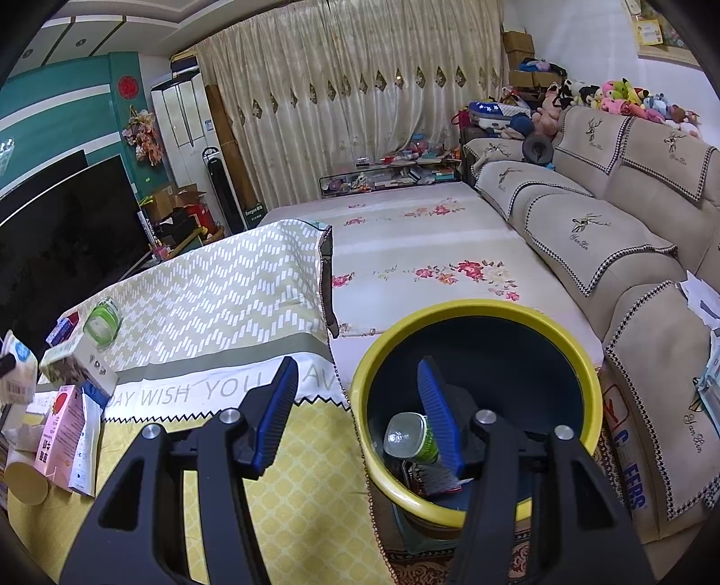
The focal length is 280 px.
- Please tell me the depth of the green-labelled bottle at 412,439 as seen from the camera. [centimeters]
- Somewhere near 24.0 centimeters.
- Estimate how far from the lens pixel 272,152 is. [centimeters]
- Maybe 243.0 centimeters.
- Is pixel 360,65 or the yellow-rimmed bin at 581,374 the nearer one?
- The nearer one is the yellow-rimmed bin at 581,374.
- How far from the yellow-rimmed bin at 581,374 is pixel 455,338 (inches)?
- 5.9 inches or so.
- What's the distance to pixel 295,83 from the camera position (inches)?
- Looks like 78.9 inches.
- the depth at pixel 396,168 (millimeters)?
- 2257 millimeters or so.
